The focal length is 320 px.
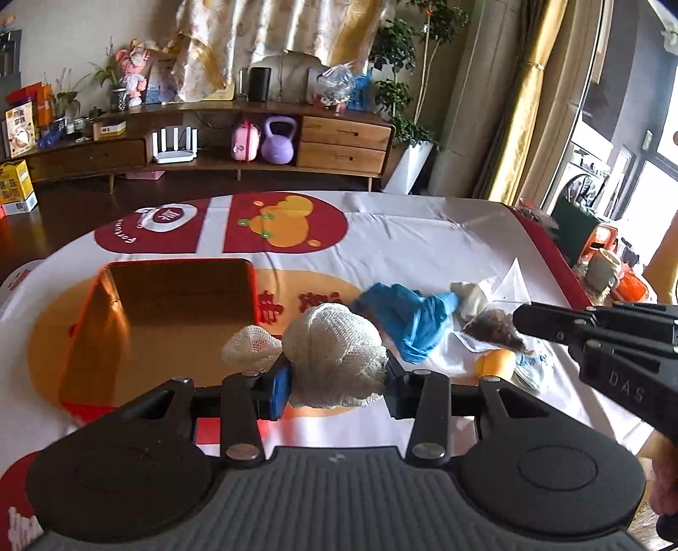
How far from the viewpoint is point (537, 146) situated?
1.471 m

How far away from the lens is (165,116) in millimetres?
1390

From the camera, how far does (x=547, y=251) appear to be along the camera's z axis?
56.3 cm

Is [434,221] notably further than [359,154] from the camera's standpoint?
No

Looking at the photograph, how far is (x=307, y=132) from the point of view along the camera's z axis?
5.046 ft

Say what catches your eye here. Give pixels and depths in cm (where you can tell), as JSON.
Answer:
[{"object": "crumpled blue cloth", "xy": [407, 314], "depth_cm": 33.2}, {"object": "white mesh ball", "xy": [335, 356]}, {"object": "red gold-lined box", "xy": [170, 314], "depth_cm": 33.5}, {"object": "worktop", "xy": [424, 237], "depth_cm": 58.4}]

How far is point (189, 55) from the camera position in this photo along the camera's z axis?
1.227 m

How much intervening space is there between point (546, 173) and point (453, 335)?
1779 millimetres

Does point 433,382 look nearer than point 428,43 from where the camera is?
Yes

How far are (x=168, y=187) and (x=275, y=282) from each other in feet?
5.082

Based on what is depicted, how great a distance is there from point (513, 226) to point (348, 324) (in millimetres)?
633

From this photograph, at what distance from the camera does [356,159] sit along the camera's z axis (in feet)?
5.562

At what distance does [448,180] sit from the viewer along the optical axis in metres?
1.865

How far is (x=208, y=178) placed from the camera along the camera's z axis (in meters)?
1.707

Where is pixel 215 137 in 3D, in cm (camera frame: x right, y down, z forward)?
(-72.8, -87.5, 168.6)

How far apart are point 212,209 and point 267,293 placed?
24.2cm

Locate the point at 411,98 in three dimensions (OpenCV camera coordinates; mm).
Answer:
(448, -1092, 1628)

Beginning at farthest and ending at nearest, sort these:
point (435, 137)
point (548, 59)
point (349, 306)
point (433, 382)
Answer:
point (435, 137) → point (548, 59) → point (349, 306) → point (433, 382)
